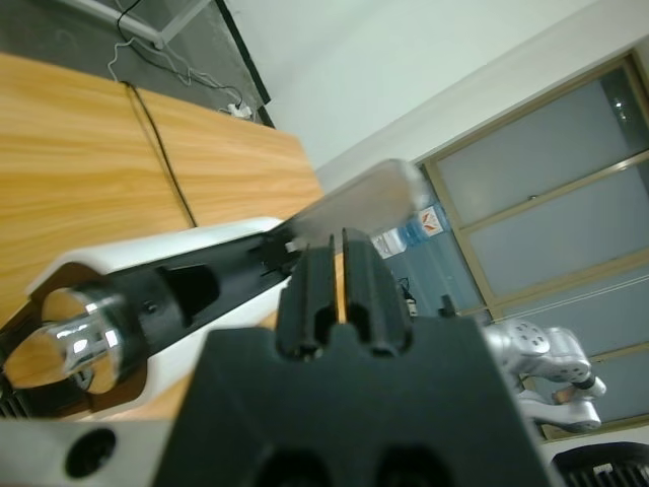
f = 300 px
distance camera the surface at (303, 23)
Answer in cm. 250 centimetres
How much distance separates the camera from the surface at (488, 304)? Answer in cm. 283 centimetres
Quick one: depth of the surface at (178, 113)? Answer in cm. 56 centimetres
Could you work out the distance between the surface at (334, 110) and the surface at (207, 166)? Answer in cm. 233 centimetres
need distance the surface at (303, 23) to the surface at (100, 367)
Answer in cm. 310 centimetres
